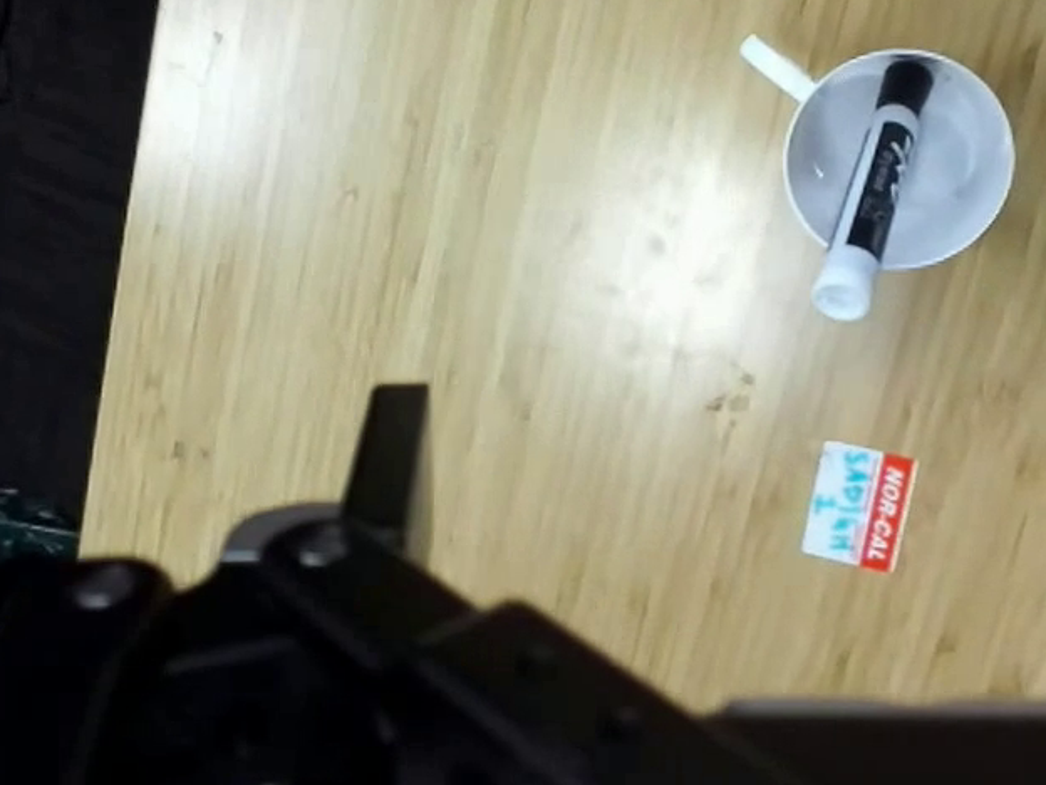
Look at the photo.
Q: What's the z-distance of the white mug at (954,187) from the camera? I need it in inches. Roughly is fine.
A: Approx. 17 in
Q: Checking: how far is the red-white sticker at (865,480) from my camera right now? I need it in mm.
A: Approx. 507 mm
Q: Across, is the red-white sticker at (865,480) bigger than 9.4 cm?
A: No
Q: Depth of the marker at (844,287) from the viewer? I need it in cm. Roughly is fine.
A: Approx. 39 cm
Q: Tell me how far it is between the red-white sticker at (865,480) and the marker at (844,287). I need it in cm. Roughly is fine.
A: Approx. 15 cm
